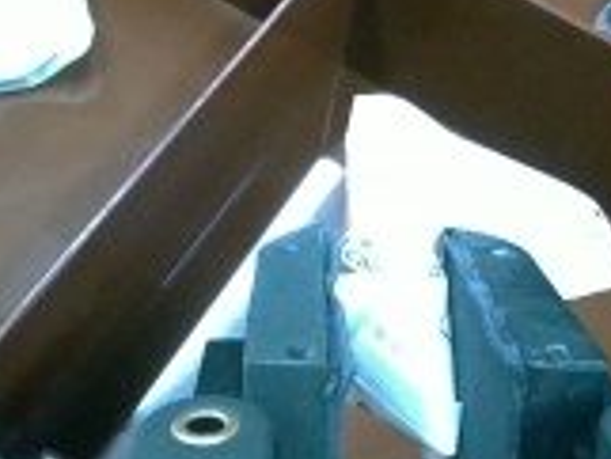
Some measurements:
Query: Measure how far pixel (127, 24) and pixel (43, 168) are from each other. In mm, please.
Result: 45
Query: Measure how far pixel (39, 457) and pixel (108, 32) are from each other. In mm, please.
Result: 107
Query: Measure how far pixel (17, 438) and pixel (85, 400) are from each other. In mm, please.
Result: 21
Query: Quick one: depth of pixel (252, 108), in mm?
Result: 167
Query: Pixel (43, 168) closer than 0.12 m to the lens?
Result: No
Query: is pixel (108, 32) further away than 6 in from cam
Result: Yes
